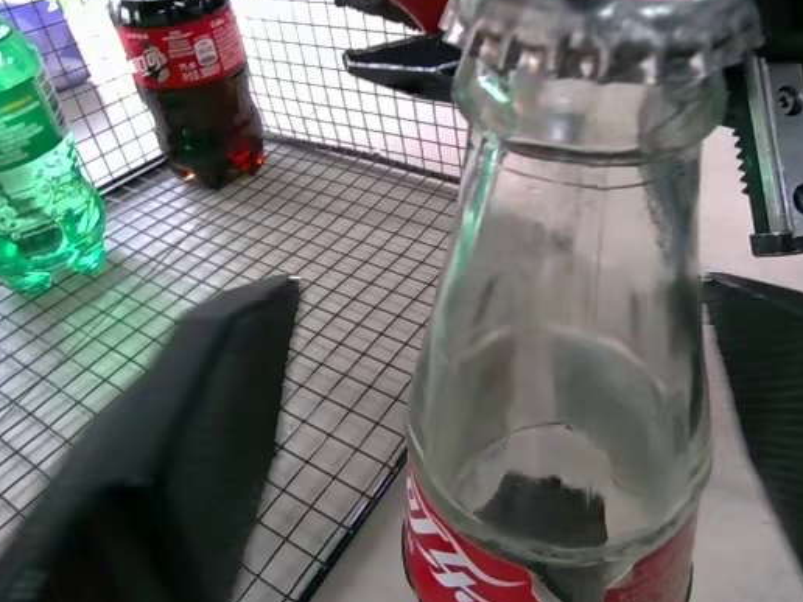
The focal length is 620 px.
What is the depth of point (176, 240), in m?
0.323
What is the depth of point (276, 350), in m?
0.090
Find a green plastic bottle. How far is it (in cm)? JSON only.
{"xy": [14, 189], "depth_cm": 25.3}
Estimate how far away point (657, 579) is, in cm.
9.7
